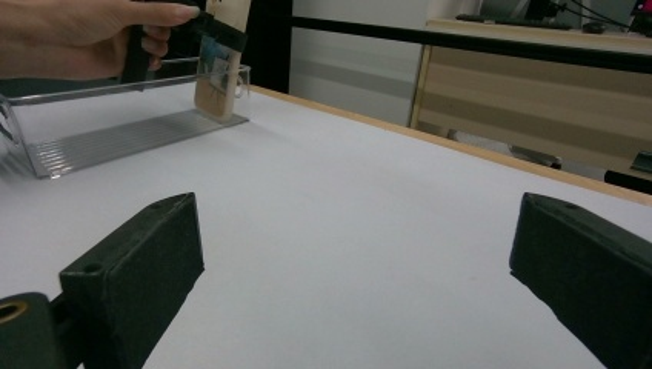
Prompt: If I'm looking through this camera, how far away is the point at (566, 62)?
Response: 88.4 centimeters

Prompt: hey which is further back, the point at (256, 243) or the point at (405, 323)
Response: the point at (256, 243)

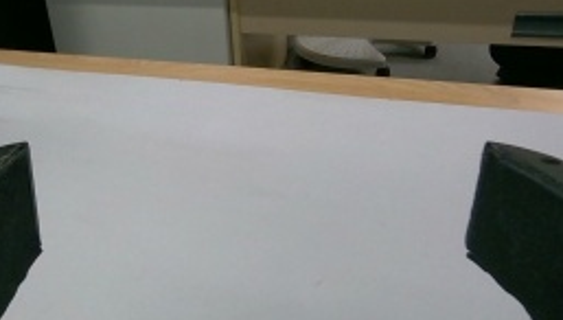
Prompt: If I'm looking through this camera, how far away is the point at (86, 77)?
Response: 48.8 centimeters

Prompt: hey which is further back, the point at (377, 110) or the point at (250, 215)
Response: the point at (377, 110)

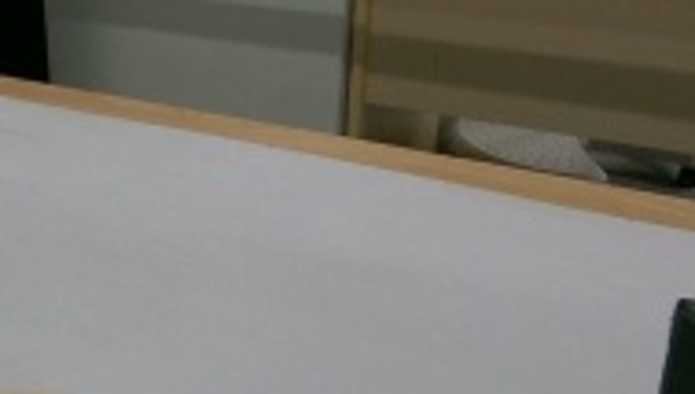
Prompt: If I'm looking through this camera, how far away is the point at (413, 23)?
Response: 151.8 centimeters

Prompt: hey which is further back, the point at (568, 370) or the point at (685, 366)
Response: the point at (568, 370)

